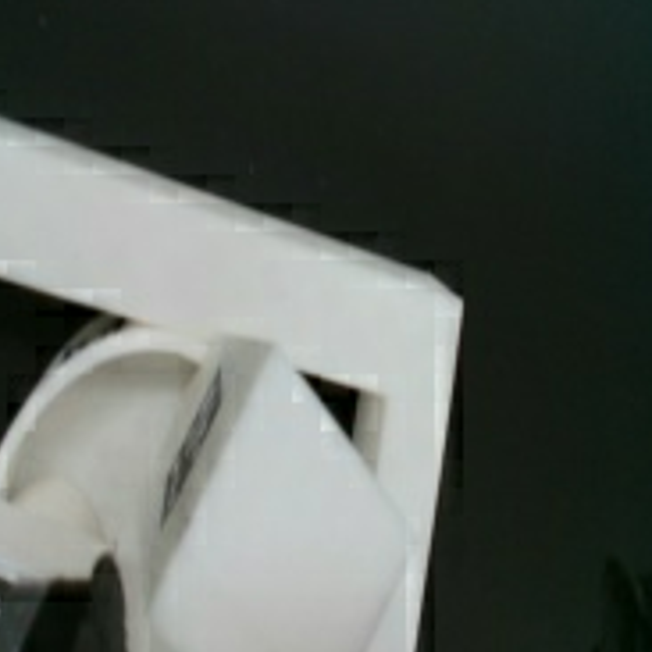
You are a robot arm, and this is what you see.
**Checking: how far is the spot at (539, 179) from my camera right now? A rough figure will do.**
196 mm.

**The spot at (486, 76) closer than the spot at (315, 297)? Return a boolean.**
False

**does the spot at (546, 343) exceed 93 mm in distance from the camera
Return a boolean.**
True

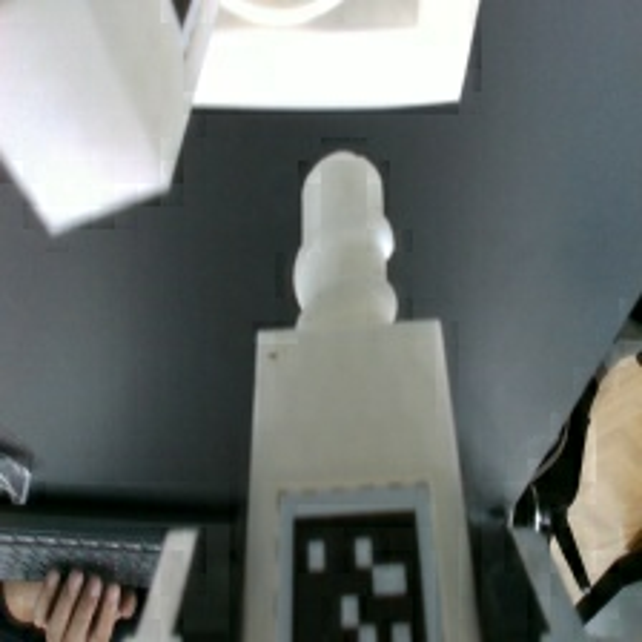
**Checking: how far is the spot at (196, 242) from my camera right now? A rough figure will do.**
267 mm.

**The spot at (184, 285) closer than the spot at (44, 73)? Return a boolean.**
False

**does the spot at (15, 259) exceed 600 mm in distance from the camera
Return a boolean.**
False

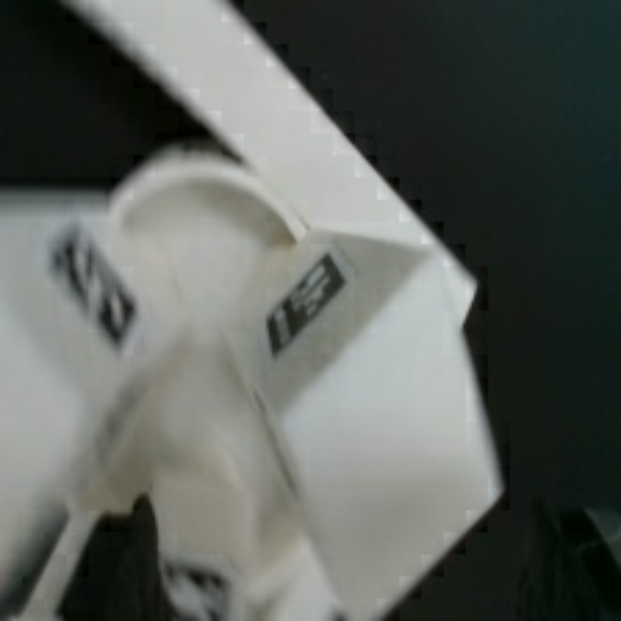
**Checking: how far is the spot at (591, 59) from my camera right now? A rough figure will do.**
177 mm.

**The spot at (322, 228) closer than the spot at (353, 115)? Return a boolean.**
True

**does the spot at (217, 29) exceed 260 mm in distance from the camera
Return a boolean.**
False

